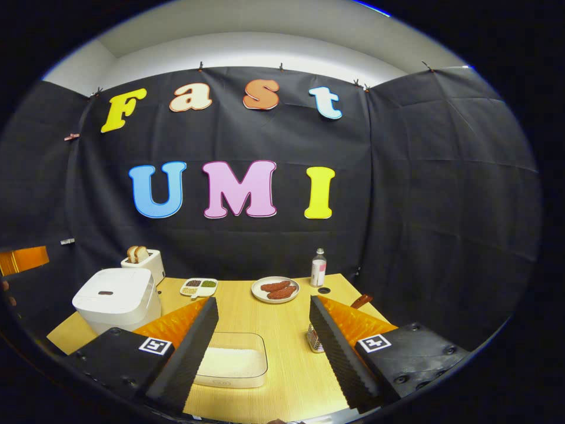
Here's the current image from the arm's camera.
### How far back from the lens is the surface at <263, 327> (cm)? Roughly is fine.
Roughly 51 cm from the viewpoint.

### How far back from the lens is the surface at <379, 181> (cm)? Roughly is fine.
Roughly 109 cm from the viewpoint.

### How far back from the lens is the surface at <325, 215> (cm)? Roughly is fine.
Roughly 106 cm from the viewpoint.

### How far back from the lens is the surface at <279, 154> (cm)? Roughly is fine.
Roughly 95 cm from the viewpoint.

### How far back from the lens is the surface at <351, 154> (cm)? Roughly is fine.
Roughly 108 cm from the viewpoint.

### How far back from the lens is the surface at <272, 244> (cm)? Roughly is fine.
Roughly 98 cm from the viewpoint.

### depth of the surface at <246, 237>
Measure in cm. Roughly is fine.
It's about 94 cm away.

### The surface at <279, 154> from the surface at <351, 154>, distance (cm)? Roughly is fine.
Estimated: 48 cm.

